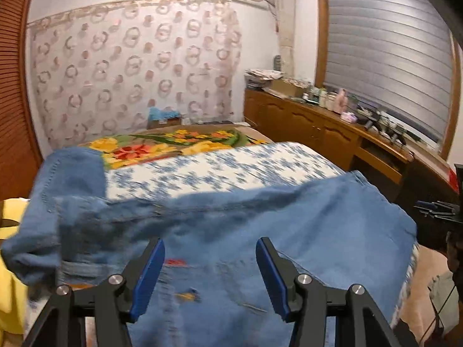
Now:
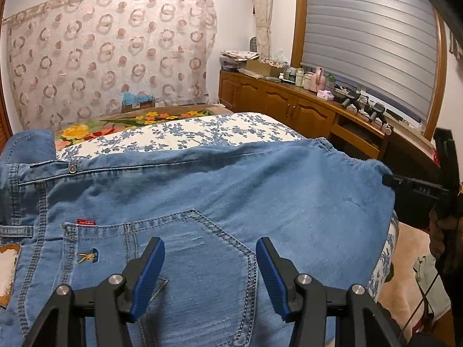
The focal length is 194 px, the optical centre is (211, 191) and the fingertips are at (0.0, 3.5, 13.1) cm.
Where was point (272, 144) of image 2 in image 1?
[321, 182]
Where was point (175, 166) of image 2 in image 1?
[249, 206]
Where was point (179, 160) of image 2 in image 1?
[251, 199]
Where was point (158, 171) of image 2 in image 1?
[236, 211]
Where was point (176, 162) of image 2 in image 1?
[250, 202]
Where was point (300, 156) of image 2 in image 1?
[344, 193]
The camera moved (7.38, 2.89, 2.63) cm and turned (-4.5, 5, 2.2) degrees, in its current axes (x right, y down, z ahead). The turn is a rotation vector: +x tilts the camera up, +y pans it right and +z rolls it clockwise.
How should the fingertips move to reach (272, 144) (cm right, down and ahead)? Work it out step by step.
Same point in image 1: (321, 182)
Lens distortion: too large to triangulate
Depth ≈ 31.4 cm
Right of the camera ≈ 10.3 cm
Down from the camera ≈ -8.0 cm
Offset = (right, down, depth) - fingertips = (10.3, -8.0, 31.4) - (0.0, 3.5, 13.1) = (10.3, -11.5, 18.3) cm
Between the fingers? no
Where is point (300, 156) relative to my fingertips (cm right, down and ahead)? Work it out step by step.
Same point in image 1: (344, 193)
Lens distortion: too large to triangulate
Depth ≈ 29.8 cm
Right of the camera ≈ 15.0 cm
Down from the camera ≈ -5.8 cm
Offset = (right, down, depth) - fingertips = (15.0, -5.8, 29.8) - (0.0, 3.5, 13.1) = (15.0, -9.3, 16.7) cm
Between the fingers? no
